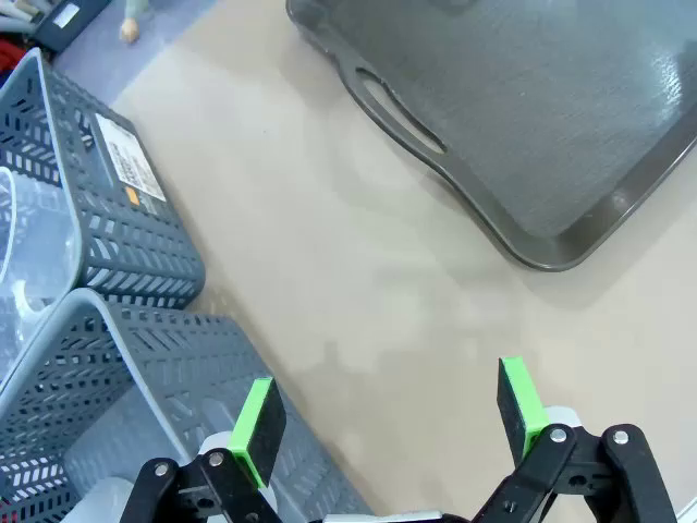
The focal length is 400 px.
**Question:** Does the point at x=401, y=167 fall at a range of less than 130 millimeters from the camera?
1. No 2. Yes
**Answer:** 1

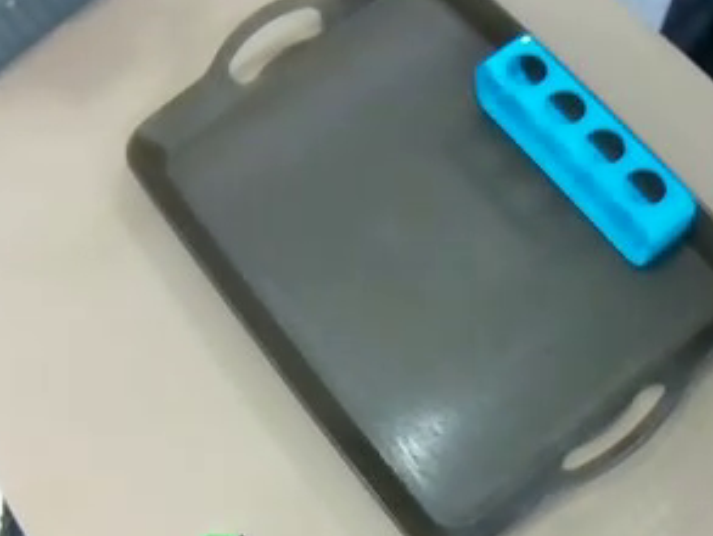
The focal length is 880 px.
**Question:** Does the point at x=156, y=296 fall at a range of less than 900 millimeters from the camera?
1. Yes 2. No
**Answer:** 1

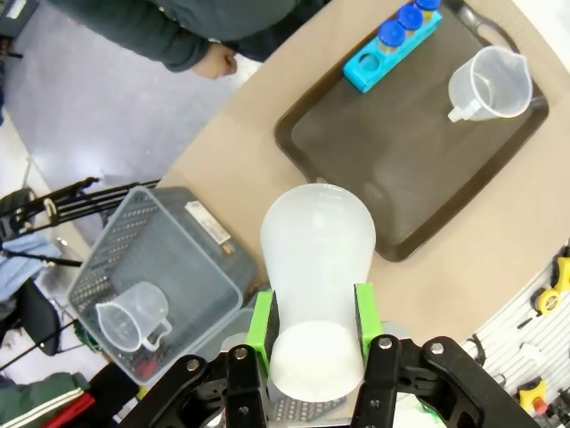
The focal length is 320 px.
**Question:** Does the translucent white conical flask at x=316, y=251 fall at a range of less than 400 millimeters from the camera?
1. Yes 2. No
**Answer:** 1

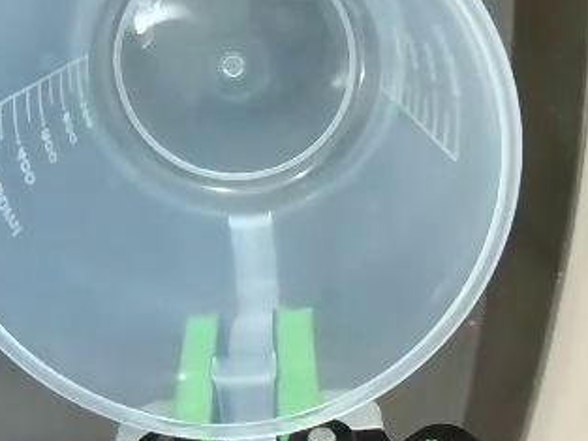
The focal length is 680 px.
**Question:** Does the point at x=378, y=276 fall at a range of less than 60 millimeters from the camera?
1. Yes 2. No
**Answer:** 2

